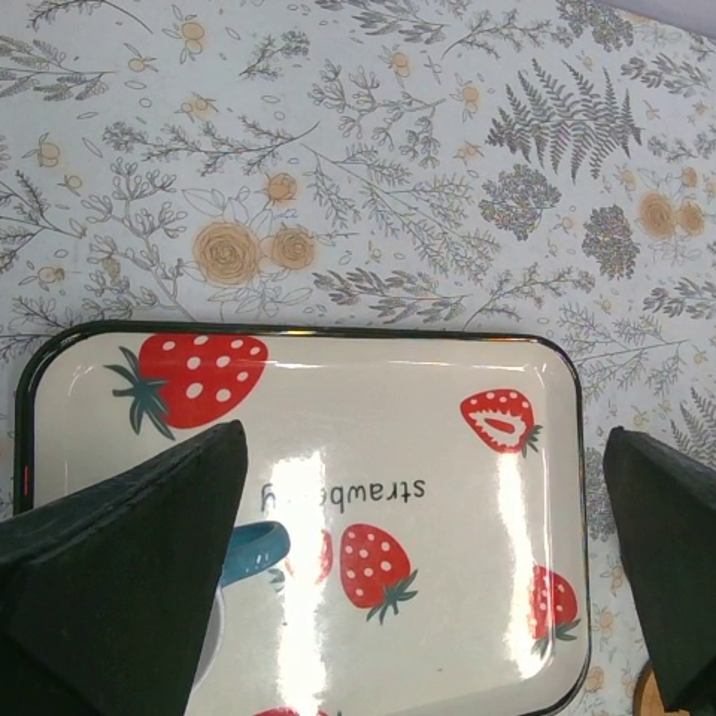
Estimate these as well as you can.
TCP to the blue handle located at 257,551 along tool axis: 4.3 cm
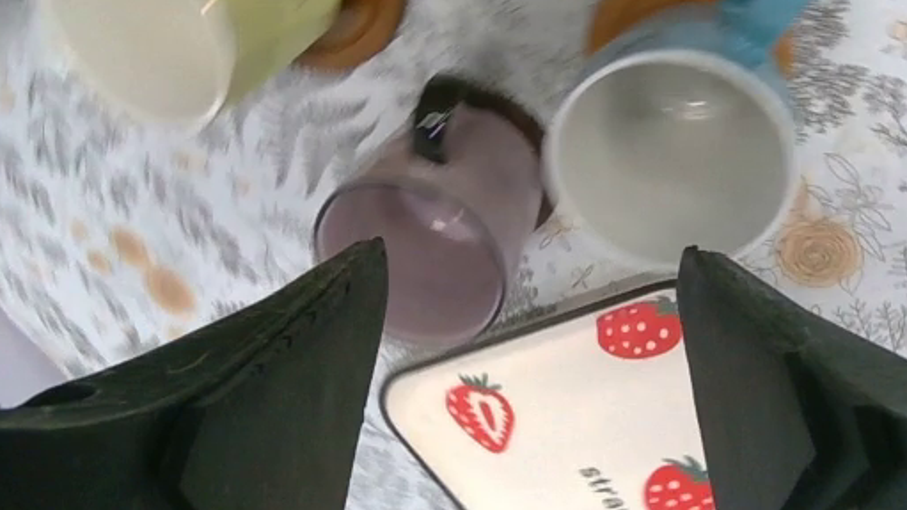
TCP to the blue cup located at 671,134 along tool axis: 13.4 cm
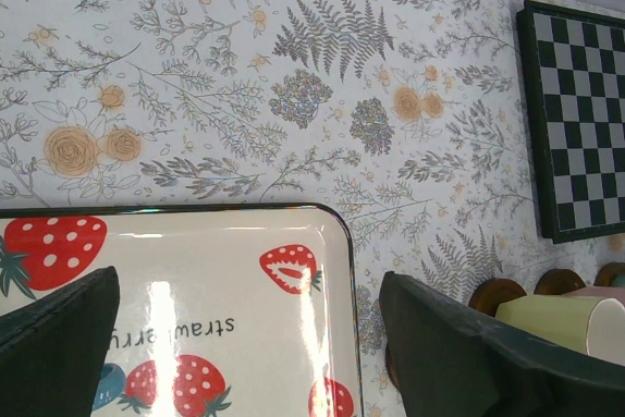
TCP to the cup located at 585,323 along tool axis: 13.4 cm
